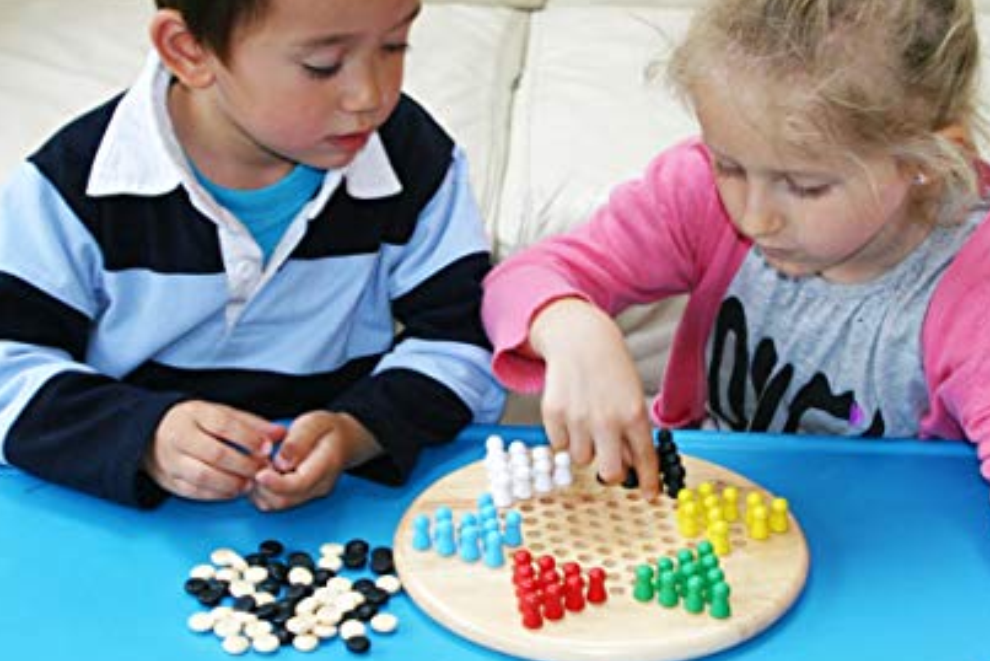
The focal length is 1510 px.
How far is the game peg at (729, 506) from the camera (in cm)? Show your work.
Edges: (730, 485), (732, 523)
Actual size ≈ 2.5 cm
Size in the image = √((732 - 730)² + (523 - 485)²) = 38 px
Distance = focal length · actual size / size in the image = 1510 · 2.5 / 38 = 99.3 cm
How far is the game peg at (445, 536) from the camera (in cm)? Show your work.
Edges: (442, 520), (446, 557)
Actual size ≈ 2.3 cm
Size in the image = √((446 - 442)² + (557 - 520)²) = 37 px
Distance = focal length · actual size / size in the image = 1510 · 2.3 / 37 = 93.9 cm
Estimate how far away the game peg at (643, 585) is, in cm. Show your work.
Edges: (644, 563), (643, 603)
Actual size ≈ 2.4 cm
Size in the image = √((644 - 643)² + (603 - 563)²) = 40 px
Distance = focal length · actual size / size in the image = 1510 · 2.4 / 40 = 90.6 cm
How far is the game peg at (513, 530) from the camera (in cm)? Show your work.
Edges: (511, 509), (513, 548)
Actual size ≈ 2.5 cm
Size in the image = √((513 - 511)² + (548 - 509)²) = 39 px
Distance = focal length · actual size / size in the image = 1510 · 2.5 / 39 = 96.8 cm
